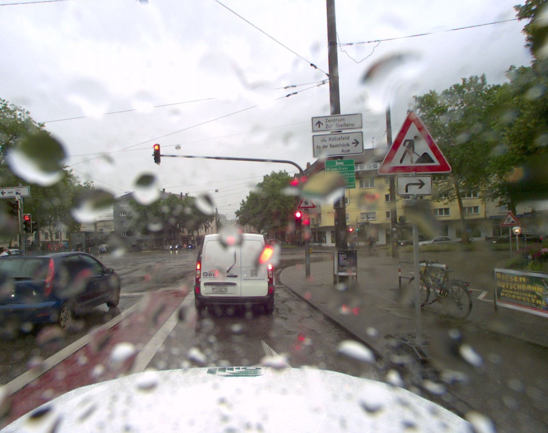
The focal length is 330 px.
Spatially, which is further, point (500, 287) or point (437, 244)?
point (437, 244)

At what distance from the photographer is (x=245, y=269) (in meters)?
6.87

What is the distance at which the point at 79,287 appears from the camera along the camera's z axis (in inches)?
230

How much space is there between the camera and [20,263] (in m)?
5.03

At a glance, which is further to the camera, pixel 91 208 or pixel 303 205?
pixel 91 208

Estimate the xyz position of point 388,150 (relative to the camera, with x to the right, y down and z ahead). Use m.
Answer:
(1.29, -0.74, 4.13)

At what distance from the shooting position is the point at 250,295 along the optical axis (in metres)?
6.82

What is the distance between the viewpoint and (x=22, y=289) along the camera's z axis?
4.93 meters

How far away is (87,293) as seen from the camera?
19.9 ft

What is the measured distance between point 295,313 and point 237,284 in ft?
4.34

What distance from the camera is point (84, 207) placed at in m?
70.8

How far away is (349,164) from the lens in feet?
39.7

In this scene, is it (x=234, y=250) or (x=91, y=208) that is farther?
(x=91, y=208)

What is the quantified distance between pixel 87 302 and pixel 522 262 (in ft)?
62.4

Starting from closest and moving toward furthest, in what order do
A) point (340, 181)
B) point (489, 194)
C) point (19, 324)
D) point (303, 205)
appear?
point (19, 324) → point (340, 181) → point (303, 205) → point (489, 194)

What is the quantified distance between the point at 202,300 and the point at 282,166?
684cm

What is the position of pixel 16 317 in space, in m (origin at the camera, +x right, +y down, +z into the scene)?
(-4.24, 1.62, 4.81)

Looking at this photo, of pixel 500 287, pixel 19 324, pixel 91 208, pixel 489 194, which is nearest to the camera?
pixel 19 324

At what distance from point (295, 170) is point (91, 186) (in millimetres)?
76703

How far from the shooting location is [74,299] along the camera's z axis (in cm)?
551

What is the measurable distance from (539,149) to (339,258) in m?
13.9

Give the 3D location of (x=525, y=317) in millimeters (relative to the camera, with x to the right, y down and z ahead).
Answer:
(5199, 2136, 7620)

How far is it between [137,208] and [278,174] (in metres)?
68.8
